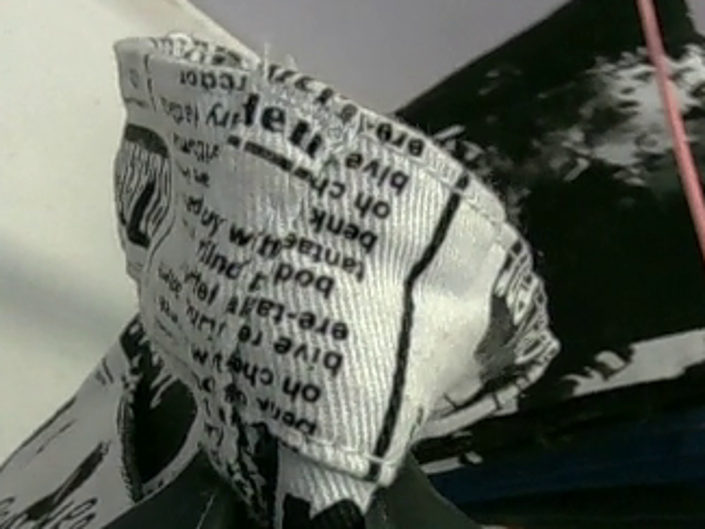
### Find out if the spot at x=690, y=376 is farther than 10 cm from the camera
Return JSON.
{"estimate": true}

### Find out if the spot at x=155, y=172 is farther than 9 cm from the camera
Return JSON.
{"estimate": true}

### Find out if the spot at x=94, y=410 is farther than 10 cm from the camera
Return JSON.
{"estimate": true}

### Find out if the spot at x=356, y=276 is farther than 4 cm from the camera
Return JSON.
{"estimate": true}

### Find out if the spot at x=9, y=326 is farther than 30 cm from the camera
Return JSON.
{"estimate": true}

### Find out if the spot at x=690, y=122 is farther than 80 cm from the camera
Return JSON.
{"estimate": false}

